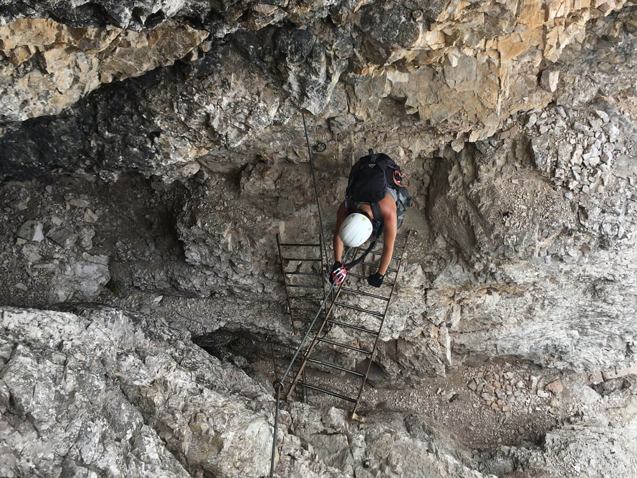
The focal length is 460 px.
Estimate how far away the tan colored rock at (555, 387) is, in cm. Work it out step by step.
Edge pixels: (545, 387), (563, 387)
True span ~ 26.3 cm
Span in the image = 563 - 545 = 18 px
Depth = focal length * true span / span in the image = 460 * 26.3 / 18 = 672.1 cm
